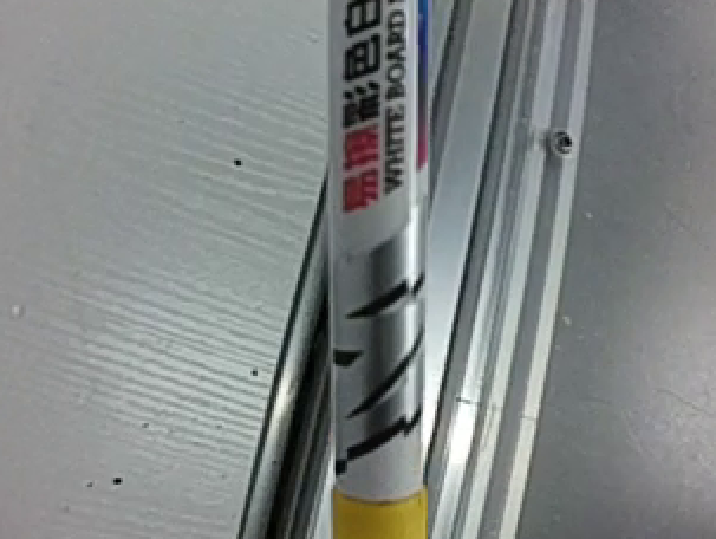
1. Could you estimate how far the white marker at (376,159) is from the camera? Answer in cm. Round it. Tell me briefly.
Looking through the camera, the white marker at (376,159) is about 8 cm away.
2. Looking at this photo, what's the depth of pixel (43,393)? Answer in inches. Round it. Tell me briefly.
Relative to the camera, pixel (43,393) sits at a depth of 10 in.
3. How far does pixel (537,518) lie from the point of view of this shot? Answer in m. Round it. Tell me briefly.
Along the camera's viewing axis, pixel (537,518) is 0.32 m out.
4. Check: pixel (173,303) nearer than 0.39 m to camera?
Yes.
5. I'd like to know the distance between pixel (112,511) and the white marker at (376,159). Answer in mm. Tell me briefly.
A string stretched from pixel (112,511) to the white marker at (376,159) would measure 214 mm.
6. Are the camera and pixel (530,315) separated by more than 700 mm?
No.
